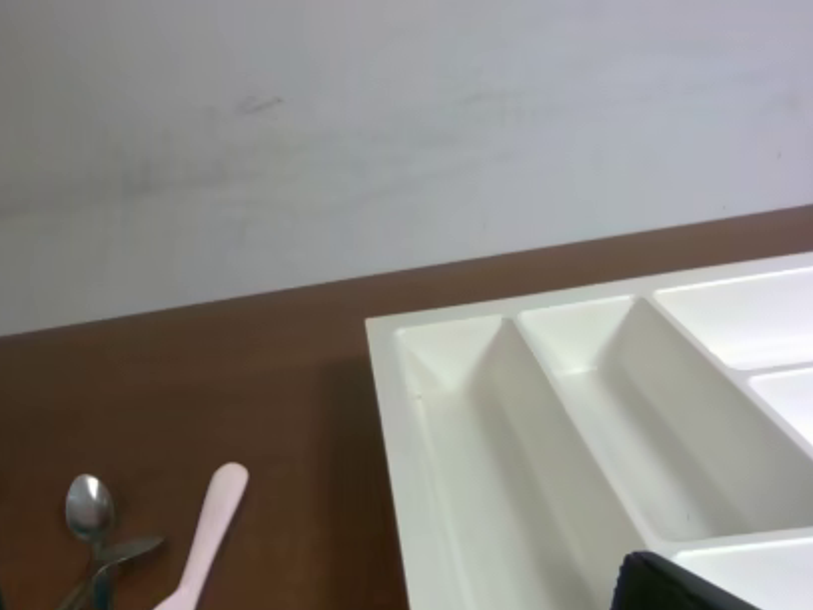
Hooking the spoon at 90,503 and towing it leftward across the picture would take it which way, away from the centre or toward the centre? away from the centre
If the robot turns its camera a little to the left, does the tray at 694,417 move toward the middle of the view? no
